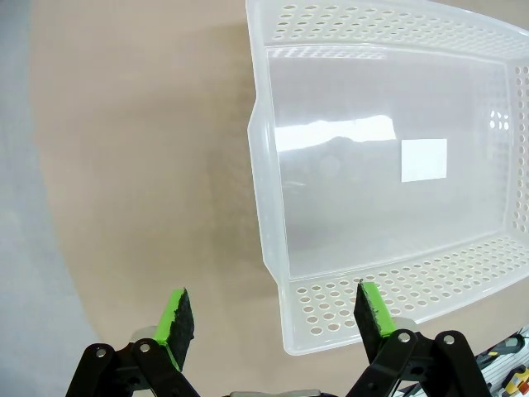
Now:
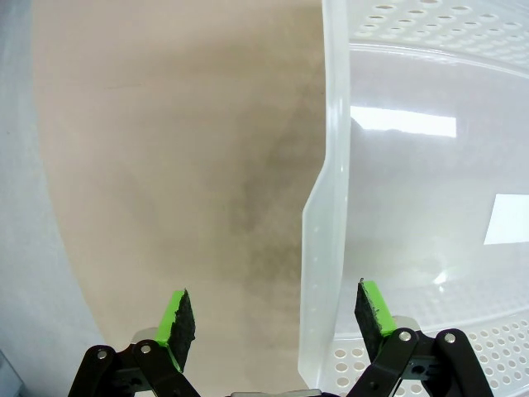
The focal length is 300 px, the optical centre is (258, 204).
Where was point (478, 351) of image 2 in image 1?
[423, 272]
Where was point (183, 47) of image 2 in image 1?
[152, 60]
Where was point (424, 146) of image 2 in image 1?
[332, 111]
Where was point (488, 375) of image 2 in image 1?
[438, 287]
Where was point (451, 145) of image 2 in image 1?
[353, 107]
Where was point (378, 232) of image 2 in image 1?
[310, 180]
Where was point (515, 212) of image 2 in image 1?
[422, 153]
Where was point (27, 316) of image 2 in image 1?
[18, 322]
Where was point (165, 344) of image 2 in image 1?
on the gripper
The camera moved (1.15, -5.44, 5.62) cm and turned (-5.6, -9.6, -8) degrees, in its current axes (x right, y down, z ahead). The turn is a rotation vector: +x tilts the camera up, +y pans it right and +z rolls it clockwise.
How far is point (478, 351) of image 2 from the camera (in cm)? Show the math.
In image 1: (423, 272)
Lens distortion: too large to triangulate
Estimated depth: about 17.8 cm
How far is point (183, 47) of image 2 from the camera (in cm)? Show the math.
In image 1: (152, 60)
Lens distortion: too large to triangulate
Estimated depth: about 15.4 cm
